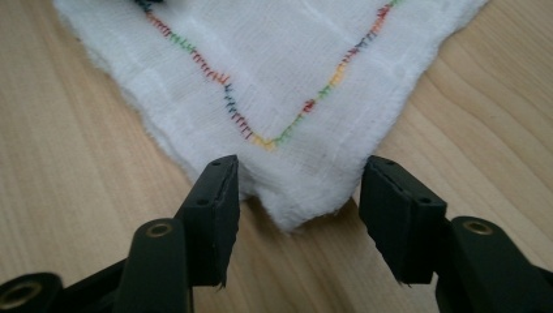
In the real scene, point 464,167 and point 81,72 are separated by 17.3 cm, point to point.
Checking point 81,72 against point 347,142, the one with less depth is point 347,142.
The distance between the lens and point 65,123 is 11.8 cm.
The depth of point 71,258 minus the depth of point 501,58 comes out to -3.8 cm.
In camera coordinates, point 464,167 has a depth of 11.9 cm.
